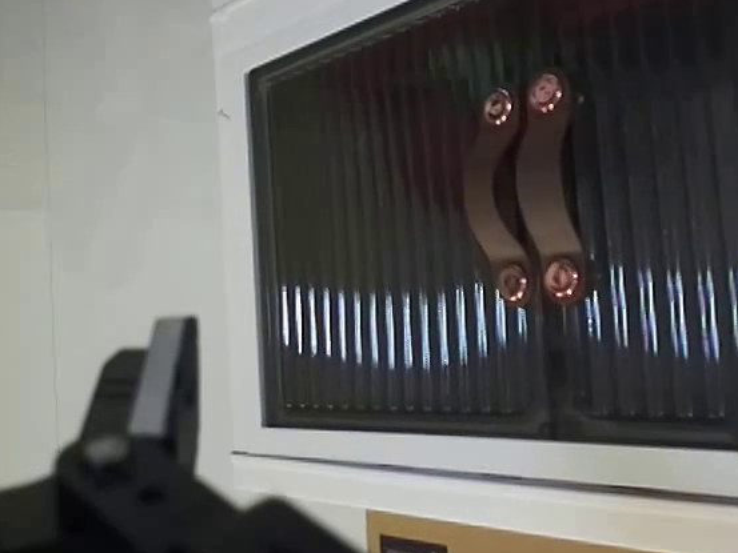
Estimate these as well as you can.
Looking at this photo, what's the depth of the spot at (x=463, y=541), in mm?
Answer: 488 millimeters
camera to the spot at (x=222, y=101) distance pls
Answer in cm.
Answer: 57.3 centimeters
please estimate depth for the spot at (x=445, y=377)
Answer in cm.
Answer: 45.5 centimeters
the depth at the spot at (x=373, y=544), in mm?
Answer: 545 millimeters
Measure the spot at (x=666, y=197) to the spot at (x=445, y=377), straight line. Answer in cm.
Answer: 13.3 centimeters
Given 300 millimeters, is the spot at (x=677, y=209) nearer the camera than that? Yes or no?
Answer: No
